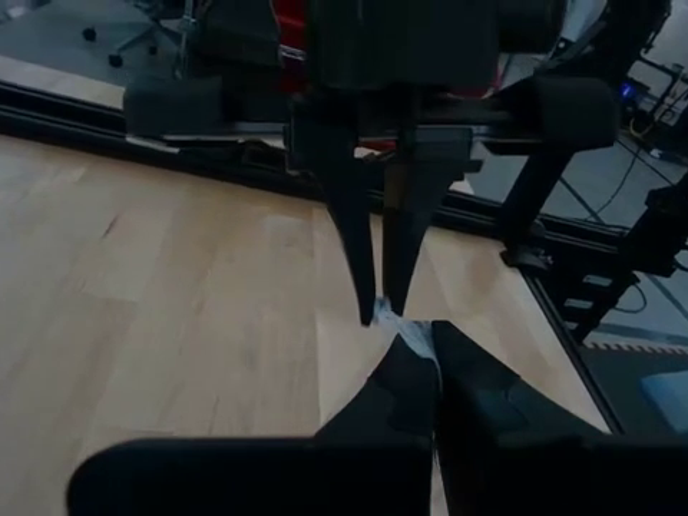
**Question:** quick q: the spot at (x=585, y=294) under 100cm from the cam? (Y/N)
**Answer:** Y

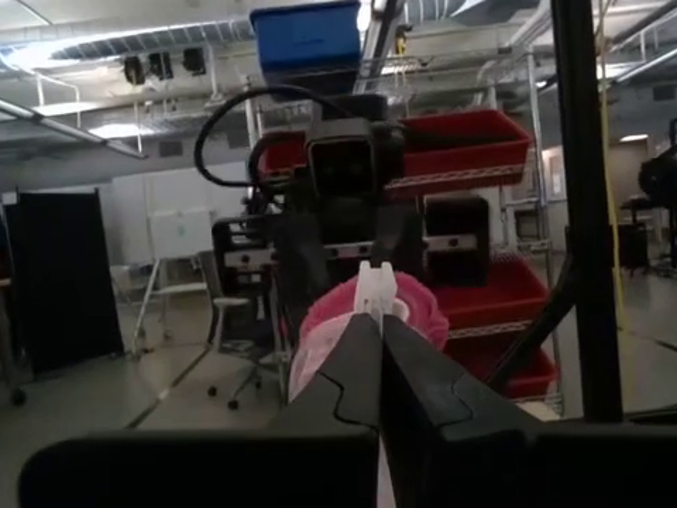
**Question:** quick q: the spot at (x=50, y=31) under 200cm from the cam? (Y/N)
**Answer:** N

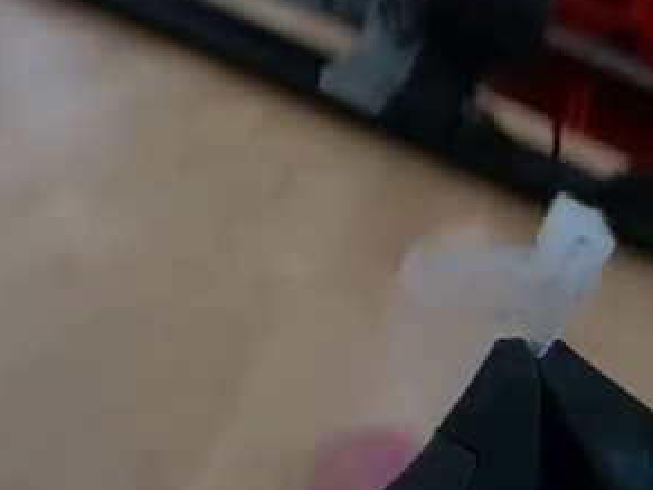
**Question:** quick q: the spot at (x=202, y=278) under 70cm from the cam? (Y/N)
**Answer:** Y

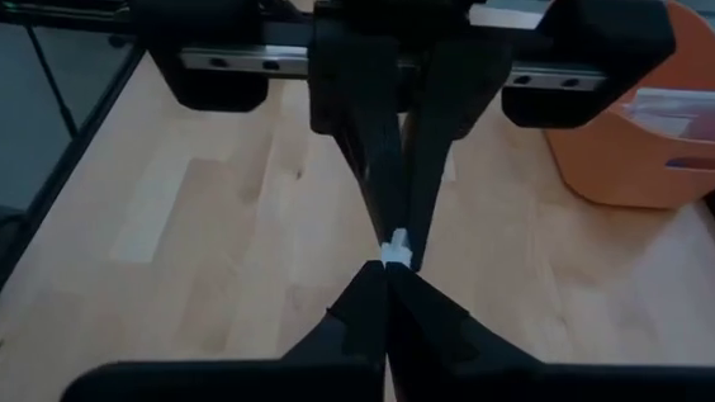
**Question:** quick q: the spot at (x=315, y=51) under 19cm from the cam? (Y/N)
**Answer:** Y

